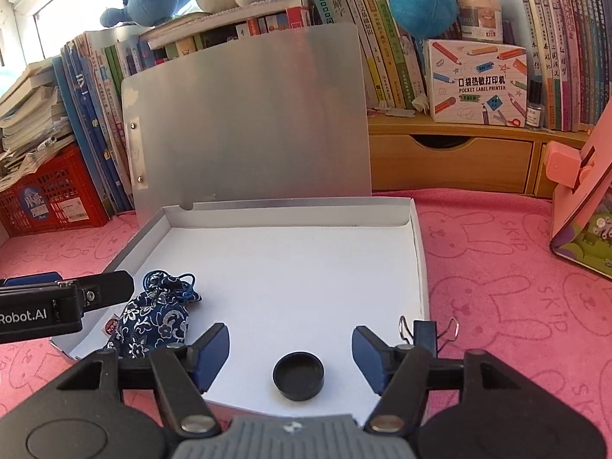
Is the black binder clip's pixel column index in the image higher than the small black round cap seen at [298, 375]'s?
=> Yes.
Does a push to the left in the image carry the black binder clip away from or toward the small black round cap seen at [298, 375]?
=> Toward.
